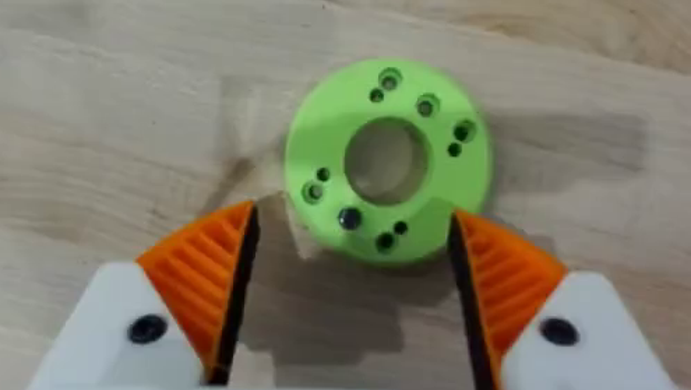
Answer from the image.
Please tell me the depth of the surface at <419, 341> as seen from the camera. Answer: Approx. 23.6 cm
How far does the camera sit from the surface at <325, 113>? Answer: Approx. 21.5 cm
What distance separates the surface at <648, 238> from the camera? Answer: Approx. 23.4 cm
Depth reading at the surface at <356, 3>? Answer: Approx. 23.2 cm
